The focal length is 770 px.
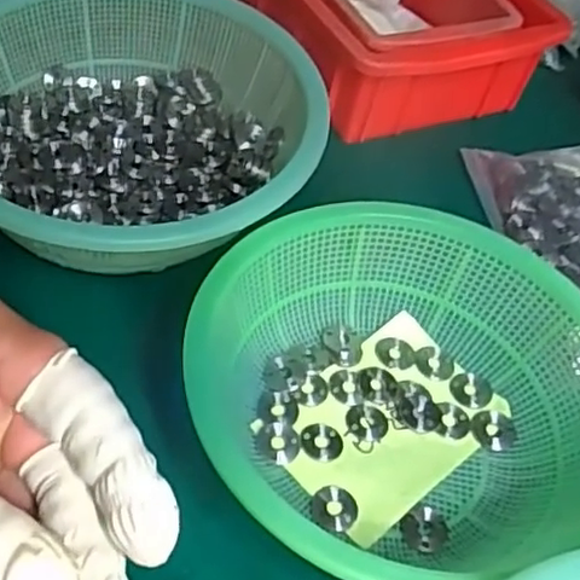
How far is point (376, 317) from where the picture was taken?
0.361m

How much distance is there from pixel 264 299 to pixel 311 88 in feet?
0.369

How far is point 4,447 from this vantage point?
20.3cm

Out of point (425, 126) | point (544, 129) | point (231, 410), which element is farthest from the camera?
point (544, 129)

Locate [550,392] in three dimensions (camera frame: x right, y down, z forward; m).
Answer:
(0.105, 0.041, 0.330)

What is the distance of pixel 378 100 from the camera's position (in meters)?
0.414

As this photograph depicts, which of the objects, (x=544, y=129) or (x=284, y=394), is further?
(x=544, y=129)

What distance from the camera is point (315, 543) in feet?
0.788

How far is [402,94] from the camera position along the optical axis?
0.419 metres

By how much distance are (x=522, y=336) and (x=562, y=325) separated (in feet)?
0.057

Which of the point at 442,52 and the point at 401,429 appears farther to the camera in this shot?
the point at 442,52

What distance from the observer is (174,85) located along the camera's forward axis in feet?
1.369

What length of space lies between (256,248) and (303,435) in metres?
0.078

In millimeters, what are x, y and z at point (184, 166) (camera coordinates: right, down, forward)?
(-56, -65, 396)

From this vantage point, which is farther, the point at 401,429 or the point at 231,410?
the point at 401,429

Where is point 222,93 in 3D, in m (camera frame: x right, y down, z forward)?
(-0.037, -0.108, 0.418)

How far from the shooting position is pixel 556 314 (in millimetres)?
329

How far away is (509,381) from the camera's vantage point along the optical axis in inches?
13.43

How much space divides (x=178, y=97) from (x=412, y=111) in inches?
5.18

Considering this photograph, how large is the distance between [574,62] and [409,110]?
16.2 cm

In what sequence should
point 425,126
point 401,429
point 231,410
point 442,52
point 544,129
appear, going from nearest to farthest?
1. point 231,410
2. point 401,429
3. point 442,52
4. point 425,126
5. point 544,129

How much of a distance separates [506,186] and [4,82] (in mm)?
275

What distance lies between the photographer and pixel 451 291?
353 mm
